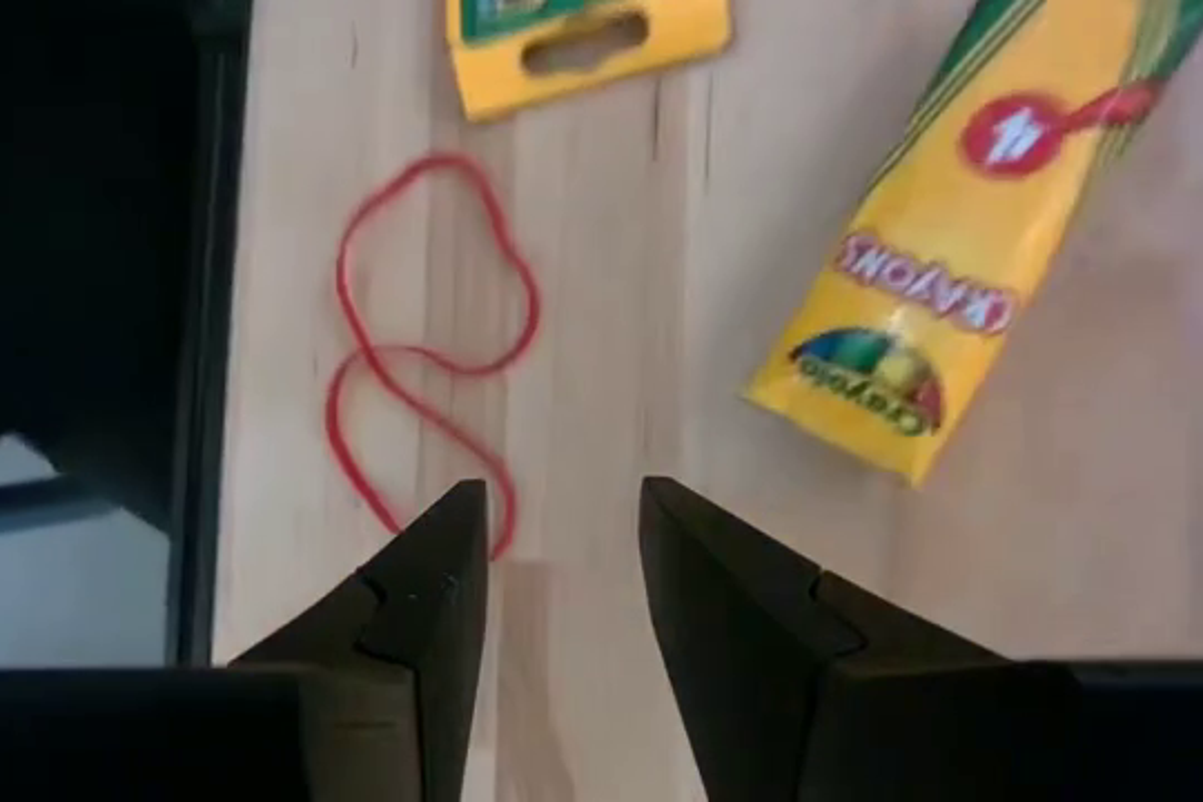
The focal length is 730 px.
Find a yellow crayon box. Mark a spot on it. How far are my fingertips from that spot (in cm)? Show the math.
Where the fingertips would meet: at (579, 520), depth ≈ 10.9 cm
Yellow crayon box: at (1059, 65), depth ≈ 12.2 cm
Forward = object depth − fingertip depth = 12.2 − 10.9 = 1.3 cm
Right of the fingertips ≈ 8.3 cm
Down from the fingertips ≈ -7.5 cm
Total distance = √(forward² + right² + down²) = √(1.3² + 8.3² + (-7.5)²) = 11.3 cm
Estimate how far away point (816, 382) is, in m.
0.14
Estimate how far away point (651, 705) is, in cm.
16.4
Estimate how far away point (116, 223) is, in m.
0.26
